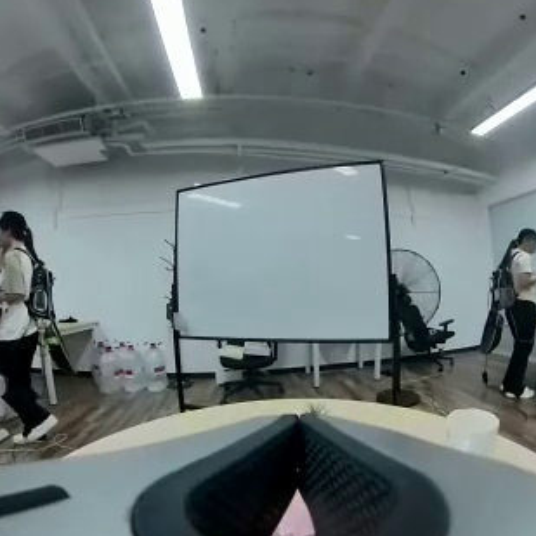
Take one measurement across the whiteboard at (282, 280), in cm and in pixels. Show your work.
True size ~ 86.9 cm
Opposite edges: (282, 174), (282, 340)
Size in the image = 340 - 174 = 166 px
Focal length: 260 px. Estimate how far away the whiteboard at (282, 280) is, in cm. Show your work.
Distance from the camera = focal length * true size / size in the image = 260 * 86.9 / 166 = 136.1 cm
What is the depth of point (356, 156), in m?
3.019
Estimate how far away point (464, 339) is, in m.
3.670
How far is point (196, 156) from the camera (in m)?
3.137
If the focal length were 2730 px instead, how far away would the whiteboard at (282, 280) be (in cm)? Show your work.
Distance from the camera = focal length * true size / size in the image = 2730 * 86.9 / 166 = 1429.1 cm
